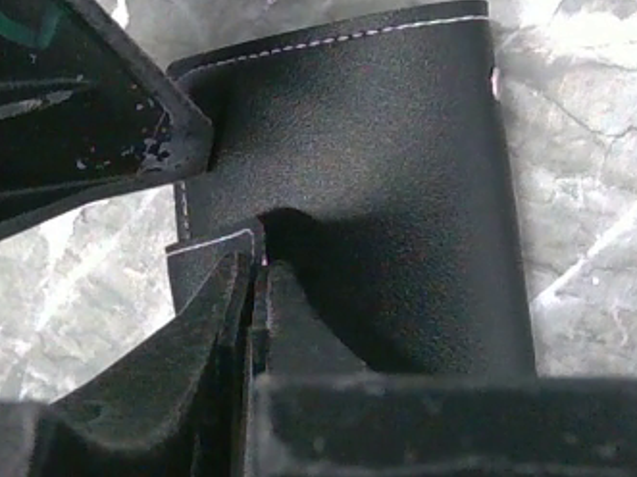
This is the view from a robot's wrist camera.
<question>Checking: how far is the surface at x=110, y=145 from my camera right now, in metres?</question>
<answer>0.131 m</answer>
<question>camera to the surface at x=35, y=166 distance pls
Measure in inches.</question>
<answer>4.8 in</answer>
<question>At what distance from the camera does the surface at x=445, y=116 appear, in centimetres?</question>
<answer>14.5 cm</answer>
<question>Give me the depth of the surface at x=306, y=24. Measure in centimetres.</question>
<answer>16.7 cm</answer>
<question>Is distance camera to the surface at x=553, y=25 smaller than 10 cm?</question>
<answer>No</answer>
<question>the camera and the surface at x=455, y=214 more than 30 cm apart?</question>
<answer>No</answer>
